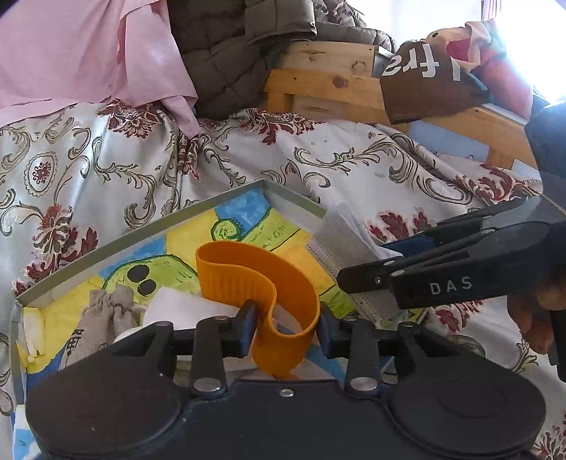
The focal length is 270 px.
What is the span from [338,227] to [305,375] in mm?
99

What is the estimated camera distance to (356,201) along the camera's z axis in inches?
12.04

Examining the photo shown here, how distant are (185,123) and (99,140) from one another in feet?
0.591

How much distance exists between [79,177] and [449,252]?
0.382 meters

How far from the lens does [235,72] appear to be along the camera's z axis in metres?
0.470

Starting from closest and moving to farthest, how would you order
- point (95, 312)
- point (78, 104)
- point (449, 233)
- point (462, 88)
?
point (95, 312)
point (449, 233)
point (462, 88)
point (78, 104)

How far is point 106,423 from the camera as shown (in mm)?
35

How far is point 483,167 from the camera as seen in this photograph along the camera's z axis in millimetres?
263

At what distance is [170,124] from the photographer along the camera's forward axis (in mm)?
403

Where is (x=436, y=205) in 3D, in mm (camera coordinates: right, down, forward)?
(170, -29, 260)

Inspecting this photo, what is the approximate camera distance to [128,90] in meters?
0.412

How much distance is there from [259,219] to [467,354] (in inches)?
10.67

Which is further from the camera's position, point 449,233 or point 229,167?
point 229,167

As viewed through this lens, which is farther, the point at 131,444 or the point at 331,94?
the point at 331,94

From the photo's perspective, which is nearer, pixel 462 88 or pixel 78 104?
pixel 462 88

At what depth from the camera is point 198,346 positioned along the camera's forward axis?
0.256 ft

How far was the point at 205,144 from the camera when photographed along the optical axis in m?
0.452

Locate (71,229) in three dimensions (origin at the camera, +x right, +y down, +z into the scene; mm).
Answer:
(-251, -4, 242)

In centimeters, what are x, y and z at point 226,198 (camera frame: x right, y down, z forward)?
(-6.8, -3.8, 31.5)

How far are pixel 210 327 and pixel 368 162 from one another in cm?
30.8

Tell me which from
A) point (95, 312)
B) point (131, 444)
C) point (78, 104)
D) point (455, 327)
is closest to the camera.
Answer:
point (131, 444)

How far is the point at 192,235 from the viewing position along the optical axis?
28.2 centimetres

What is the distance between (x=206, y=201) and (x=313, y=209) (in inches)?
4.84
